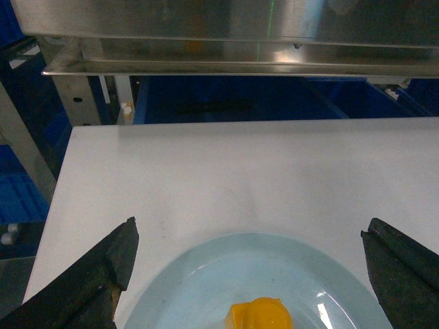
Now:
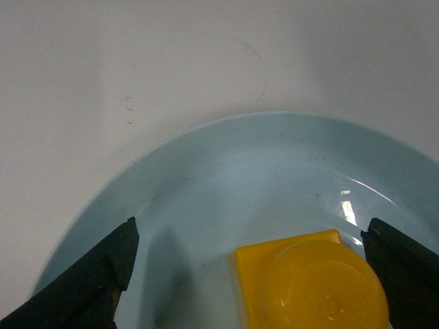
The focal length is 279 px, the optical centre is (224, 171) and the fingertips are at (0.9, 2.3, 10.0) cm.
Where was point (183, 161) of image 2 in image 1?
[196, 260]
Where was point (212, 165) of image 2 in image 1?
[212, 262]
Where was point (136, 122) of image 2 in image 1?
[167, 236]
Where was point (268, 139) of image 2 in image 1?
[245, 246]
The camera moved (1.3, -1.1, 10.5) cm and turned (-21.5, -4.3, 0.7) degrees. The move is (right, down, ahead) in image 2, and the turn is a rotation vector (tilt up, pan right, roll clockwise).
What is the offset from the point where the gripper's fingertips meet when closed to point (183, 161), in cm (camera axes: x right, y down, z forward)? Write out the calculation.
Match in image 1: (196, 260)
Lens distortion: small
Corrected for the turn = (196, 260) rotated by (21.5, 4.3, -0.7) degrees = (218, 152)
Shift in x = 218 - 183 = 35 px
Pixels from centre = 218 - 224 = -6 px
Depth = (focal length * move right - pixels from centre * move ahead) / shift = (279 * 1.3 - (-6) * 10.5) / 35 = (362.7 - (-63)) / 35 = 425.7 / 35 = 12.2 cm
Right of the camera = (x - centre x) * depth / focal length = (183 - 224) * 12.2 / 279 = -1.8 cm
Down from the camera = (y - centre y) * depth / focal length = (161 - 171) * 12.2 / 279 = -0.4 cm
Offset = (right, down, depth) - fingertips = (-1.8, -0.4, 12.2) - (0.9, 2.3, 10.0) = (-2.7, -2.7, 2.2) cm
Is that point where the fingertips would close? no
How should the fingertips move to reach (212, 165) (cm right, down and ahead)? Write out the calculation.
Match in image 1: (212, 262)
Lens distortion: small
Corrected for the turn = (212, 262) rotated by (21.5, 4.3, -0.7) degrees = (234, 154)
Shift in x = 234 - 212 = 22 px
Pixels from centre = 234 - 224 = 10 px
Depth = (focal length * move right - pixels from centre * move ahead) / shift = (279 * 1.3 - 10 * 10.5) / 22 = (362.7 - 105) / 22 = 257.7 / 22 = 11.7 cm
Right of the camera = (x - centre x) * depth / focal length = (212 - 224) * 11.7 / 279 = -0.5 cm
Down from the camera = (y - centre y) * depth / focal length = (165 - 171) * 11.7 / 279 = -0.3 cm
Offset = (right, down, depth) - fingertips = (-0.5, -0.3, 11.7) - (0.9, 2.3, 10.0) = (-1.4, -2.6, 1.7) cm
Is that point where the fingertips would close? no
